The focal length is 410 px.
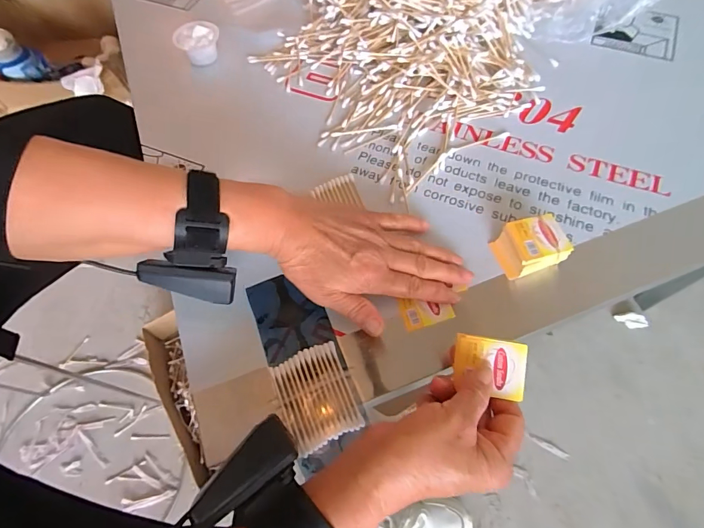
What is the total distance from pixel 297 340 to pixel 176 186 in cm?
15.5

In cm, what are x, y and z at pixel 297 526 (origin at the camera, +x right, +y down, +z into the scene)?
(-3.0, 14.5, 22.4)

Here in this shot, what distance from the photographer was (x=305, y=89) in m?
0.480

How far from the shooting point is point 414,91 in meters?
0.454

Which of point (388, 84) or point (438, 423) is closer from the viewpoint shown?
point (438, 423)

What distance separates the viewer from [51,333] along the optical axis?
0.836 metres

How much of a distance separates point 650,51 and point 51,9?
4.670ft

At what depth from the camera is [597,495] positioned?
681 mm

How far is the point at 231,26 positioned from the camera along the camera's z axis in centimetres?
52.4

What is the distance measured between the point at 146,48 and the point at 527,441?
33.49 inches

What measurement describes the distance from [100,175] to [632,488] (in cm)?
87.9

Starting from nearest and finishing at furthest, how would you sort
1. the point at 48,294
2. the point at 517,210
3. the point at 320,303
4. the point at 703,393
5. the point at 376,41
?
the point at 320,303 → the point at 517,210 → the point at 376,41 → the point at 703,393 → the point at 48,294

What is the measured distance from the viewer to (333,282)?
0.315 m

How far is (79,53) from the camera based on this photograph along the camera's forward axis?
1.208 metres

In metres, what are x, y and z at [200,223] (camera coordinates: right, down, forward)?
(-0.104, -0.028, 0.280)

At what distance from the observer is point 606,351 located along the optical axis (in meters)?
0.782

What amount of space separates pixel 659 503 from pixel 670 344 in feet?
0.926

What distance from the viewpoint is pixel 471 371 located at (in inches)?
11.75

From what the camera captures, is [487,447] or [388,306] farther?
[388,306]

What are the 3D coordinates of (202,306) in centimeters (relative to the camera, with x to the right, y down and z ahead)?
(-13.1, 3.8, 35.8)

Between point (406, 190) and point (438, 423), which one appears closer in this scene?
point (438, 423)

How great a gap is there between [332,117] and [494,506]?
2.155 ft

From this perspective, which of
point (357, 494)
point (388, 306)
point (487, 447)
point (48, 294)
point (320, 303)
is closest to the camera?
point (357, 494)
